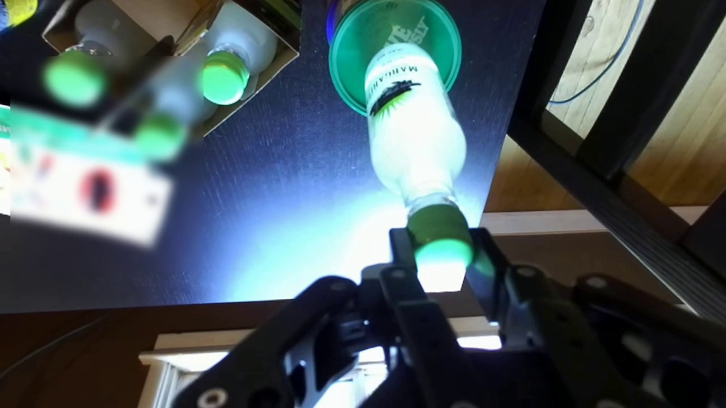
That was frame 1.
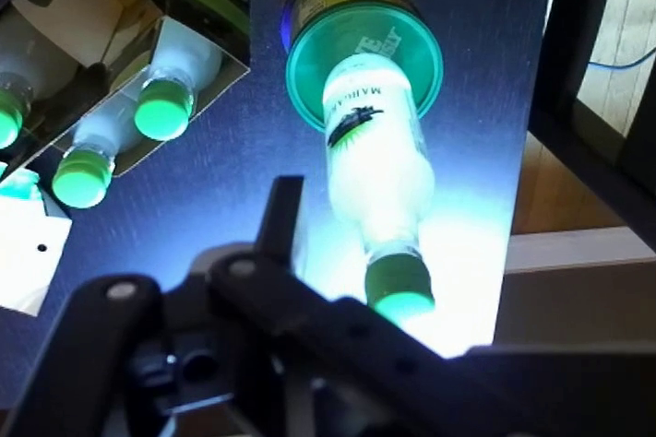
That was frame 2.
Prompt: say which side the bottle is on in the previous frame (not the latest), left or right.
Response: left

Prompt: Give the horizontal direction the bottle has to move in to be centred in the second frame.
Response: right

